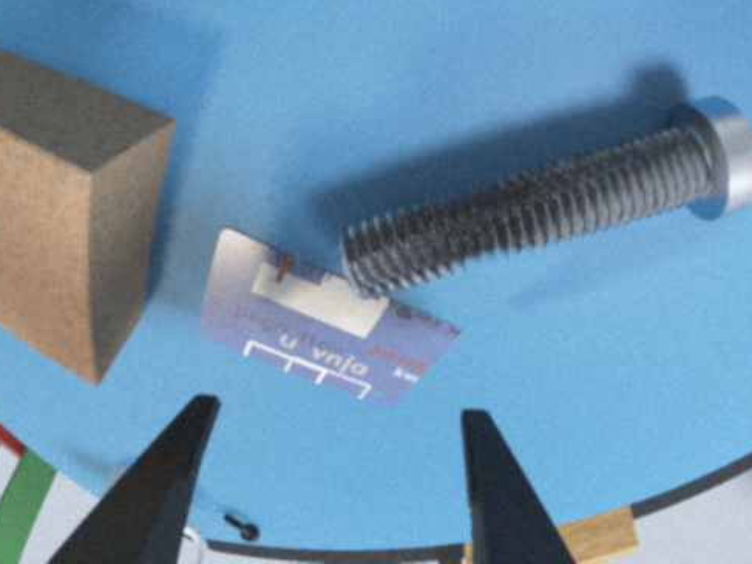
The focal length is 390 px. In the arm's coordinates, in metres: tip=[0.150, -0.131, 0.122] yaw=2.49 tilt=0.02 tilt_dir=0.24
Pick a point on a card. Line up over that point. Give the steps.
Card: pixel (317, 322)
Spot straight below the gripper: (347, 334)
Error right in the picture ≈ -0.011 m
Error up in the picture ≈ 0.006 m
Picture right, in the arm's axes = (cos(yaw), sin(yaw)) = (cos(2.49), sin(2.49)) = (-0.795, 0.606)
Picture up, in the arm's axes = (-sin(yaw), cos(yaw)) = (-0.606, -0.795)
Move = error right × picture right + error up × picture up = -0.011 × (-0.795, 0.606) + 0.006 × (-0.606, -0.795) = (0.005, -0.011) m
Target = tip + move = (0.150, -0.131) + (0.005, -0.011) = (0.155, -0.142) m
Length of the move = √(0.005² + (-0.011)²) = 0.012 m
Lined up before moving (within 0.02 m)? 0.012 < 0.02, so yes
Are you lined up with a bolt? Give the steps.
Bolt: pixel (565, 200)
Spot straight below the gripper: (347, 334)
Error right in the picture ≈ 0.053 m
Error up in the picture ≈ 0.064 m
Picture right, in the arm's axes = (cos(yaw), sin(yaw)) = (cos(2.49), sin(2.49)) = (-0.795, 0.606)
Picture up, in the arm's axes = (-sin(yaw), cos(yaw)) = (-0.606, -0.795)
Move = error right × picture right + error up × picture up = 0.053 × (-0.795, 0.606) + 0.064 × (-0.606, -0.795) = (-0.081, -0.019) m
Target = tip + move = (0.150, -0.131) + (-0.081, -0.019) = (0.069, -0.150) m
Length of the move = √((-0.081)² + (-0.019)²) = 0.083 m
Lined up (within 0.02 m)? 0.083 ≥ 0.02, so no
